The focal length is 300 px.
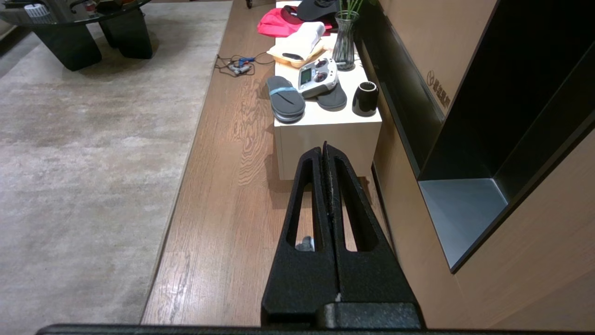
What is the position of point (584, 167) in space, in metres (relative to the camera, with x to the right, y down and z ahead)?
(0.389, 0.002, 0.387)

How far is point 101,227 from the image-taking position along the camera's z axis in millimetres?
1257

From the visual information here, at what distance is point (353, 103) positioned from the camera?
109.1 centimetres

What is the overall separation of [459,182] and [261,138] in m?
1.01

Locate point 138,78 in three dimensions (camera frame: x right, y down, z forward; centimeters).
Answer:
(-105.6, -59.5, 202.8)

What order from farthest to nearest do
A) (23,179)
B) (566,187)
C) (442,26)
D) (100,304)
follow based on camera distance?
(23,179) → (100,304) → (442,26) → (566,187)

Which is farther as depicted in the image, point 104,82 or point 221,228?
point 104,82

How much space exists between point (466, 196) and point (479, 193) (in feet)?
0.14

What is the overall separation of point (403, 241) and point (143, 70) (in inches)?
79.15

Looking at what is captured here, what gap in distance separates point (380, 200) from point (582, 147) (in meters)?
0.94

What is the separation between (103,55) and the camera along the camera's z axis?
7.388 feet

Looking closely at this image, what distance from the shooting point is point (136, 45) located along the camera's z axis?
6.967 ft

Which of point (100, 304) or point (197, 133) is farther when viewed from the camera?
point (197, 133)

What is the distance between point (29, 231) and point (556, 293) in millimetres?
1711

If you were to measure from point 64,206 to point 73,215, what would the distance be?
0.08 meters

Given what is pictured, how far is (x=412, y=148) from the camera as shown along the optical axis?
37.97 inches

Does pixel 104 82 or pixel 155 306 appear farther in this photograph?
pixel 104 82

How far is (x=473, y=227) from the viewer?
77.7 cm

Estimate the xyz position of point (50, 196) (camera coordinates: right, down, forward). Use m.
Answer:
(-1.124, 0.143, 1.373)

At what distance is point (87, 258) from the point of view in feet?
3.81

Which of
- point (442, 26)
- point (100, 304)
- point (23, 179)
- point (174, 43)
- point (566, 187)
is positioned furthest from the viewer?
point (174, 43)

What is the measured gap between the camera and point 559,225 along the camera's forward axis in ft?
1.37

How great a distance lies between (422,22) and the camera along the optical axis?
85.5 centimetres
